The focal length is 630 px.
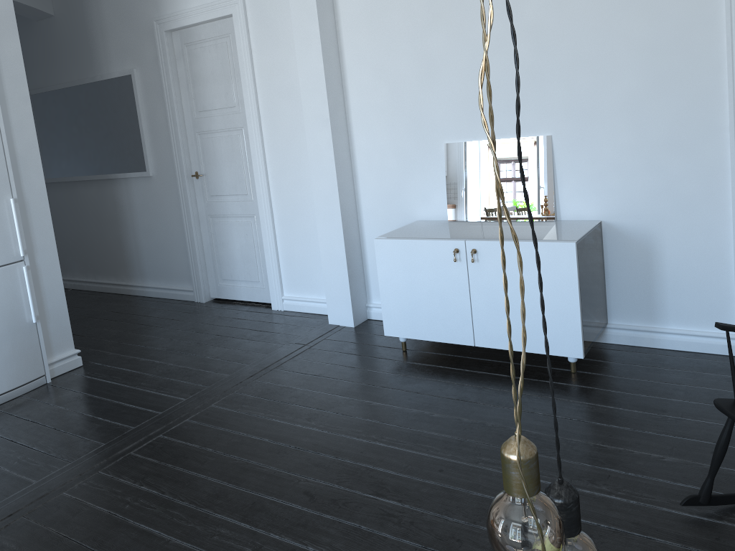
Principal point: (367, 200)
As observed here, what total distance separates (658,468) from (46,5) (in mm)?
6231

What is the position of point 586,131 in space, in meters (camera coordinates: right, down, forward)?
(1.24, -0.39, 3.58)

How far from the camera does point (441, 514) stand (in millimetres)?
2317

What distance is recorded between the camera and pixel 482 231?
7305 millimetres

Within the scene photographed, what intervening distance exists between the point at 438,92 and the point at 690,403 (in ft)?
7.32

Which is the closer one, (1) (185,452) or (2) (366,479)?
(2) (366,479)

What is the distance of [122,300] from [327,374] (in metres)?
3.11

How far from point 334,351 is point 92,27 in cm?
387

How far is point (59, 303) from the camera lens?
4206 millimetres

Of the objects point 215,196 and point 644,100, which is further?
point 215,196

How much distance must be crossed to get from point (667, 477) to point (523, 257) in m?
1.24

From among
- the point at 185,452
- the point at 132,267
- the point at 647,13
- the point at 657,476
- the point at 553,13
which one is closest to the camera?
the point at 657,476

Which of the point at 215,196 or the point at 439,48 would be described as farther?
the point at 215,196

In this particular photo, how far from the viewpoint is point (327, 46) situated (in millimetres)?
4286

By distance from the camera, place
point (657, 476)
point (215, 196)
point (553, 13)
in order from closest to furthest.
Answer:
point (657, 476), point (553, 13), point (215, 196)

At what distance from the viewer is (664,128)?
11.0 feet

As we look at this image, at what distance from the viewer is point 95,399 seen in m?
3.71

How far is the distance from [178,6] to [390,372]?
11.3 ft

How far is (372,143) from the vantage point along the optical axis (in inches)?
172

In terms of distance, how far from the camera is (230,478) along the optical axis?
8.89 feet

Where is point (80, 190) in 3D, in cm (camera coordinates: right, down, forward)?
(-288, -10, 635)

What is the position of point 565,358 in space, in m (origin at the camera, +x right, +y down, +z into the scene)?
(1.11, 0.89, 3.56)

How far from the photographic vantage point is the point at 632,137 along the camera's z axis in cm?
345
